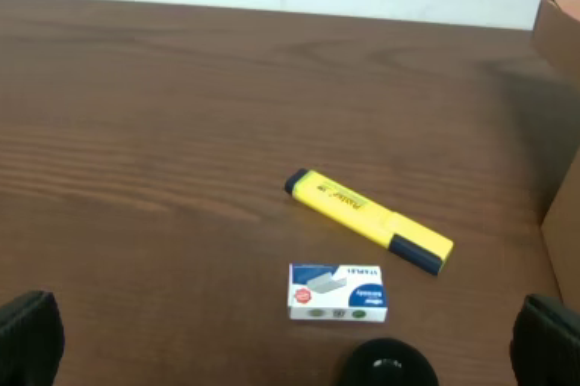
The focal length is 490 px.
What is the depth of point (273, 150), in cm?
39.1
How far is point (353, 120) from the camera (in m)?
0.427
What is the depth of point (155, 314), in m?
0.272
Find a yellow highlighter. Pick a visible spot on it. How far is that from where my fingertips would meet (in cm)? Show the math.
Where the fingertips would meet: pixel (279, 320), depth ≈ 9.5 cm
Yellow highlighter: pixel (370, 217), depth ≈ 31.6 cm
Forward = object depth - fingertip depth = 31.6 - 9.5 = 22.1 cm
Right of the fingertips ≈ 5.6 cm
Down from the fingertips ≈ 1.2 cm
Total distance = sqrt(forward^2 + right^2 + down^2) = sqrt(22.1^2 + 5.6^2 + 1.2^2) = 22.8 cm
